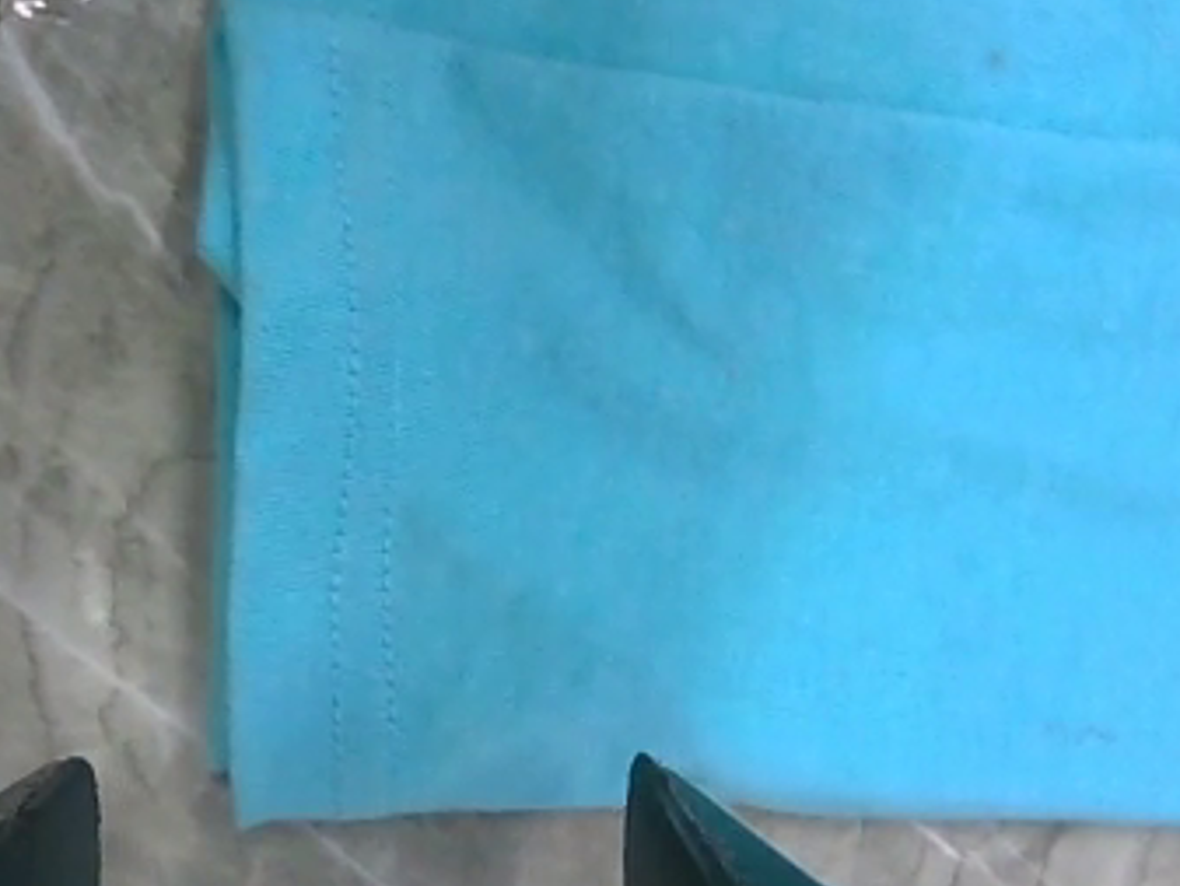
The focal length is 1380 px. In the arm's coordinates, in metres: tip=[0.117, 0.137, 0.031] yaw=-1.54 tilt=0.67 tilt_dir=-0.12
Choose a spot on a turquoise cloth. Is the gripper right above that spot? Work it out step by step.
Turquoise cloth: pixel (859, 278)
Going straight down, the gripper lands at: (344, 763)
Error right in the image ≈ 0.064 m
Error up in the image ≈ 0.056 m
Image right, in the arm's axes = (cos(yaw), sin(yaw)) = (cos(-1.54), sin(-1.54)) = (0.031, -1.000)
Image up, in the arm's axes = (-sin(yaw), cos(yaw)) = (1.000, 0.031)
Move = error right * image right + error up * image up = 0.064 * (0.031, -1.000) + 0.056 * (1.000, 0.031) = (0.058, -0.062) m
Target = tip + move = (0.117, 0.137) + (0.058, -0.062) = (0.175, 0.075) m
Distance to move = sqrt(0.058^2 + (-0.062)^2) = 0.085 m
Lined up (within 0.02 m)? 0.085 >= 0.02, so no
